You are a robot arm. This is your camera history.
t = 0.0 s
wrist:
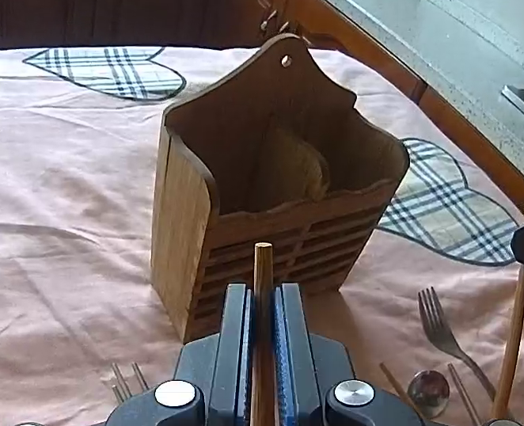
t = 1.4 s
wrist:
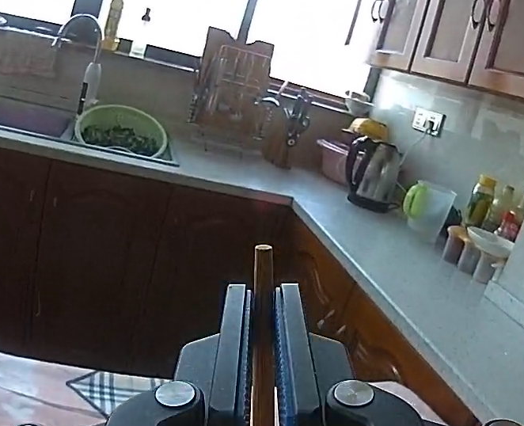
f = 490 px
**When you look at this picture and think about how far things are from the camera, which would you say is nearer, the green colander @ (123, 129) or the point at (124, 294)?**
The point at (124, 294)

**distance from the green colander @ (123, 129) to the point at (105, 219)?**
~40.5 centimetres

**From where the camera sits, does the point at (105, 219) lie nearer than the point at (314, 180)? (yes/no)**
Yes

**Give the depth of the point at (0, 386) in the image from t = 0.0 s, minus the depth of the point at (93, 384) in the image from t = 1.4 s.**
-26.3 centimetres

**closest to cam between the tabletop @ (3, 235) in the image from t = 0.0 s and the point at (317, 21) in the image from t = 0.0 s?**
The tabletop @ (3, 235) in the image from t = 0.0 s

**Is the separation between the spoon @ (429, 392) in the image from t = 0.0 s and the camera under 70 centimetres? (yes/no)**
Yes

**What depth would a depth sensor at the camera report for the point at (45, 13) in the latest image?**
~161.5 centimetres

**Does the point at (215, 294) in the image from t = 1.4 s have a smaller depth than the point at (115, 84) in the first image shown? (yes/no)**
No

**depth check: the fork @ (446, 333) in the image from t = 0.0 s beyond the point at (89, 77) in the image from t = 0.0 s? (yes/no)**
No

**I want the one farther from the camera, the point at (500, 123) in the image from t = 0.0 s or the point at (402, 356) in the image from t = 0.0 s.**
The point at (500, 123) in the image from t = 0.0 s

